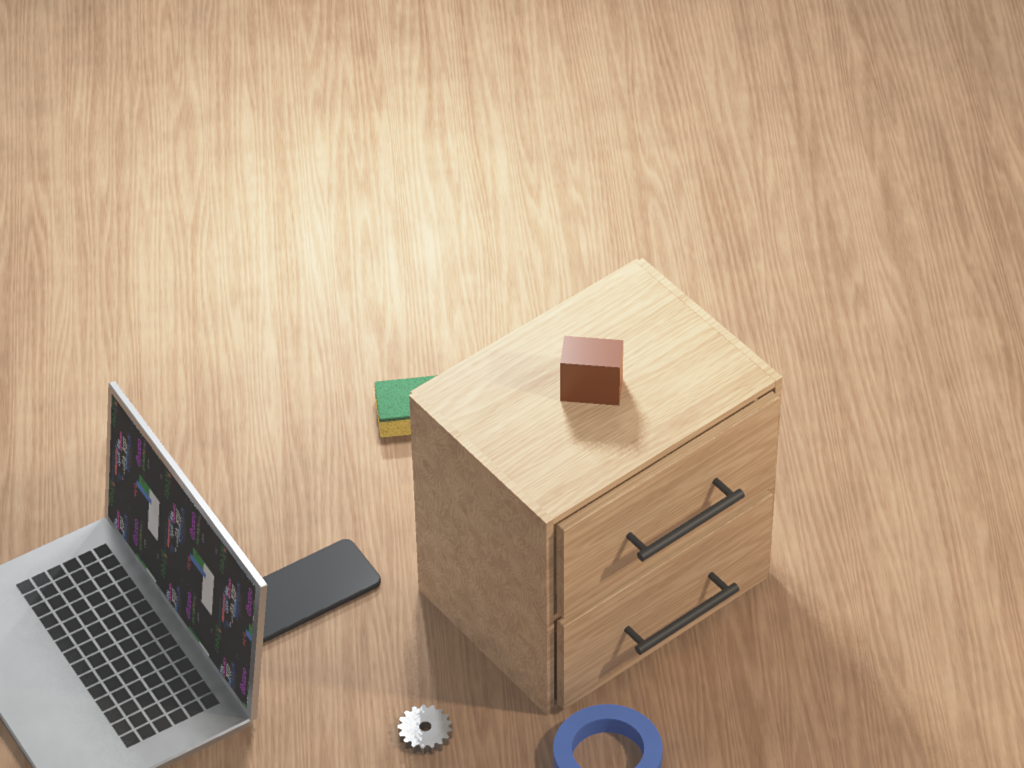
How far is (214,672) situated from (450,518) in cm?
31.3

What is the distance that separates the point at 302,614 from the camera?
3.775m

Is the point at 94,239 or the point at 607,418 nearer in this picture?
the point at 607,418

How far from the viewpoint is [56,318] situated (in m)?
4.095

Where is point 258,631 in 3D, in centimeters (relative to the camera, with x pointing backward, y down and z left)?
(-358.1, 25.5, 26.2)

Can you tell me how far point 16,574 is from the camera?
12.509ft

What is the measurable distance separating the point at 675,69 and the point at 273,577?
3.139ft

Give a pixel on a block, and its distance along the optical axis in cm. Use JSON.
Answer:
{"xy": [591, 370], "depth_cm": 353.0}

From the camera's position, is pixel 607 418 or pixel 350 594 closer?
pixel 607 418

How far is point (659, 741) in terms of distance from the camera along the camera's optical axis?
3632mm

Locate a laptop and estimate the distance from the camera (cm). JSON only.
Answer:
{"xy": [131, 622], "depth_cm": 376.4}

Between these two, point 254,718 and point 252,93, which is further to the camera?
point 252,93

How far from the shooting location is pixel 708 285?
4120mm

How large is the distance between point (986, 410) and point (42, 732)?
1138 millimetres

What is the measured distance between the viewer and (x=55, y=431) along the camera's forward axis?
397.3 centimetres

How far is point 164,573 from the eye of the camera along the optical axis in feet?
12.334

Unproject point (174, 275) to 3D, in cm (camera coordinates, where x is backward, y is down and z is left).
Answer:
(-414.1, -13.0, 40.3)

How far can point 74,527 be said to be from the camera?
3.874m

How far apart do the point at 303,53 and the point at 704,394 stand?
104.8cm
